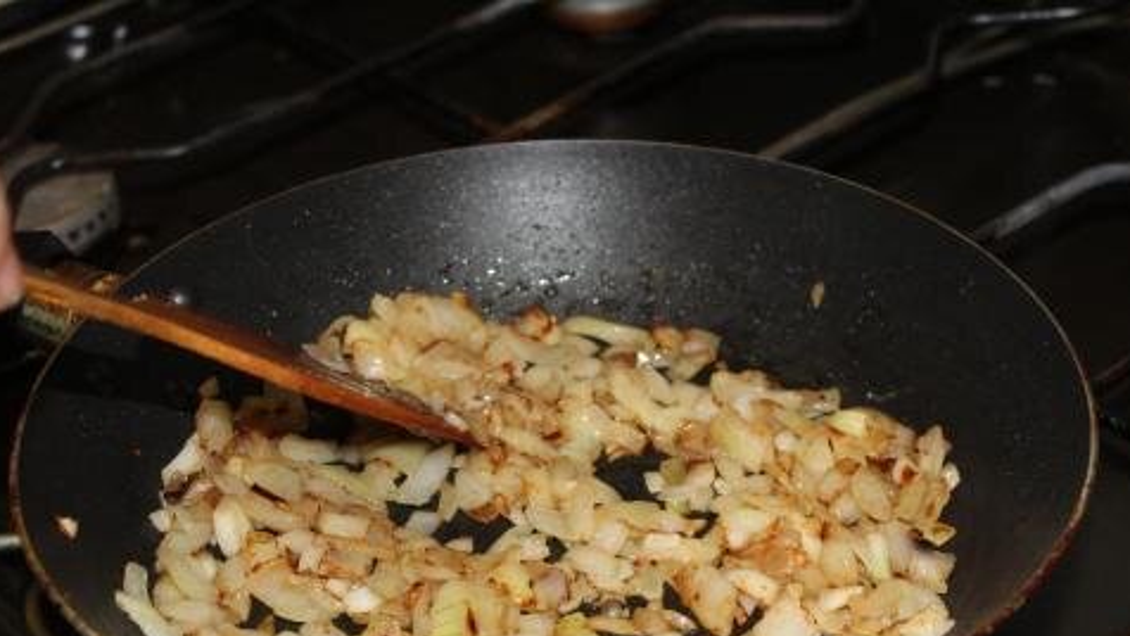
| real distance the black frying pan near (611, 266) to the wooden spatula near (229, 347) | 179mm. |
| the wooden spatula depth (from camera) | 699mm. |
